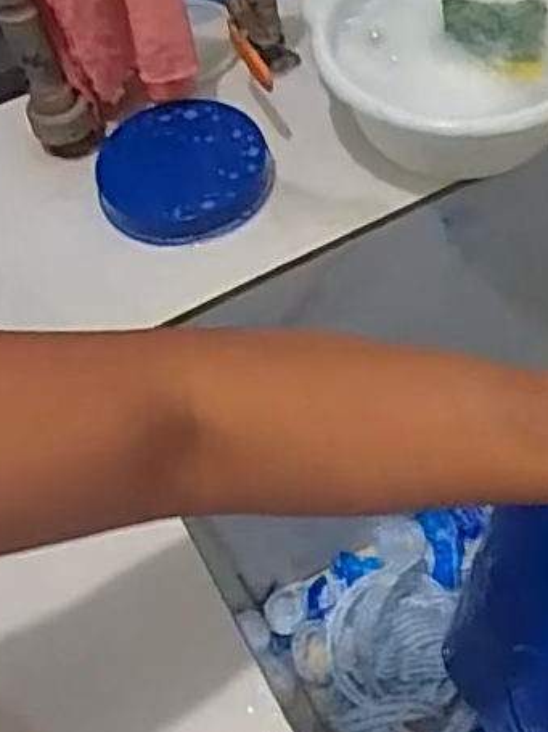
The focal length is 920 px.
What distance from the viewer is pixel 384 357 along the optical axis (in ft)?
1.151

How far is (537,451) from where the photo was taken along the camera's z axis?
1.108 ft

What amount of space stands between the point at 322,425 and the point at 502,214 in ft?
1.796

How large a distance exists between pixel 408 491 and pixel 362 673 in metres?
0.528

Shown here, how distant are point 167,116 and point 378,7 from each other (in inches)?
6.80

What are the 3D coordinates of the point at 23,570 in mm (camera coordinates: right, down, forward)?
(-130, 107, 506)

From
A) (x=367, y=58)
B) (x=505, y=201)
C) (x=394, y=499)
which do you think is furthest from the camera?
(x=505, y=201)

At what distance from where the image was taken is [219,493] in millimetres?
340

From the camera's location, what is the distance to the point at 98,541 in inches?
20.11

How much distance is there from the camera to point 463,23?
64.7 cm

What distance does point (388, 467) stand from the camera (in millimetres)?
338

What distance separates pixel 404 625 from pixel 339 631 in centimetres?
6.7

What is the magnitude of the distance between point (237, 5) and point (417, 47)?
0.134 meters

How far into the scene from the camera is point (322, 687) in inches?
33.57

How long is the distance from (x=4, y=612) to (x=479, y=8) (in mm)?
505

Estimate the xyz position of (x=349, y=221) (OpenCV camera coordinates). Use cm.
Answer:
(5.3, -10.0, 63.2)

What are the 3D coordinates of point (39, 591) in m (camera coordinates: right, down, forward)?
(-0.122, 0.119, 0.508)

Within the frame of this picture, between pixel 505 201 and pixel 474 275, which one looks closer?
pixel 474 275

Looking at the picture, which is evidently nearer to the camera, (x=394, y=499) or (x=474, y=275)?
(x=394, y=499)

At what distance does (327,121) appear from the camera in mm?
677

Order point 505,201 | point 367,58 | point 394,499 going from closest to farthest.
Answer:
point 394,499
point 367,58
point 505,201

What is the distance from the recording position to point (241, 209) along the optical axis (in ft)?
2.060
